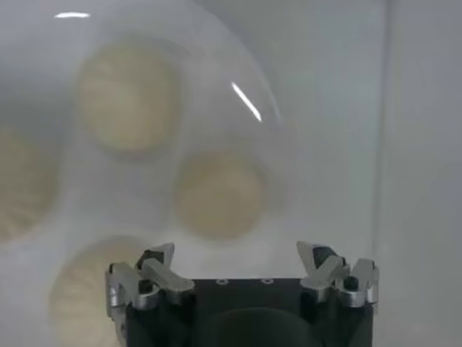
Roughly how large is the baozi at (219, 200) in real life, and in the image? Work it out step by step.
True size ≈ 8.1 cm
Endpoints: (219, 153), (219, 239)
Apparent size = 239 − 153 = 86 px
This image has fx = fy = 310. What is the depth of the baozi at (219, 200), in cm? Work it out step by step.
Depth = focal length × true size / apparent size = 310 × 8.1 / 86 = 29.2 cm
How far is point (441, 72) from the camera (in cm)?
34.0
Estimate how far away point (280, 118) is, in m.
0.320
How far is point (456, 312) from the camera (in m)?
0.318
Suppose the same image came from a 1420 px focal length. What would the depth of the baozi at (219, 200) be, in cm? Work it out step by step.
Depth = focal length × true size / apparent size = 1420 × 8.1 / 86 = 133.7 cm
